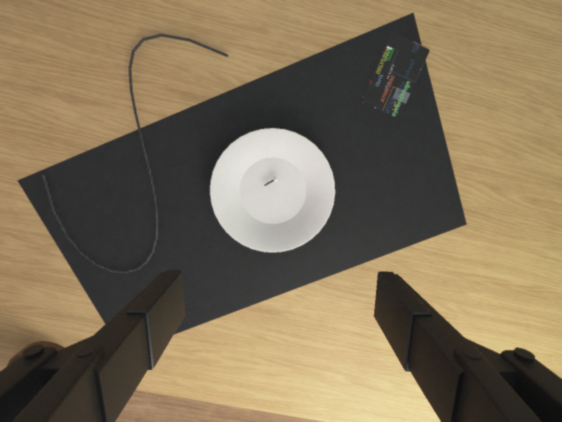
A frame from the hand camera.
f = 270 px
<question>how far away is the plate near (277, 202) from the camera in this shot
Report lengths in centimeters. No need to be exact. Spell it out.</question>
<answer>thirty-six centimetres</answer>
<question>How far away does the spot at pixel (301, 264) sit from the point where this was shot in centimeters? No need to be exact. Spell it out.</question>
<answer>thirty-eight centimetres</answer>
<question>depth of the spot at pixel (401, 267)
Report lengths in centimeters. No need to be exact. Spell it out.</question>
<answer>thirty-nine centimetres</answer>
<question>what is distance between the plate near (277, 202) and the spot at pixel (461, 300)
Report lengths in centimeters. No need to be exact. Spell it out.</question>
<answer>thirty-one centimetres</answer>
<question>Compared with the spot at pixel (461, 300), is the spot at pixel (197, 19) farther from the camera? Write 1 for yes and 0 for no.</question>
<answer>0</answer>
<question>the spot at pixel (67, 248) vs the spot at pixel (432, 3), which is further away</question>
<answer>the spot at pixel (67, 248)</answer>
